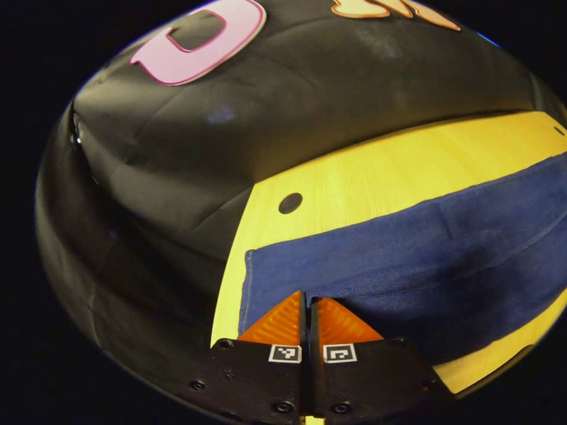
Assess if the point at <261, 241> is at a larger distance from the camera than the point at <282, 196>.
1: Yes
2: No
Answer:
2
depth from camera for the point at <163, 257>
1: 26.6cm
2: 57.1cm
Answer:
2
Estimate the distance between the camera and the point at <271, 79>.
1: 15.9cm
2: 4.5cm
3: 8.5cm
4: 29.7cm
Answer:
4
Distance of the point at <163, 257> relative to the point at <261, 144>?
1: 34.9cm
2: 23.0cm
3: 53.0cm
4: 80.6cm
Answer:
3
Tell me how far into the scene the point at <261, 144> sits, measured from the camera.
1: 44.4cm
2: 86.8cm
Answer:
1
How much distance lies between the point at <271, 79> and the point at <282, 196>, point to point?
1: 28.6cm
2: 19.0cm
Answer:
1
the point at <185, 234> further from lens than the point at <375, 114>
1: Yes
2: No
Answer:
1
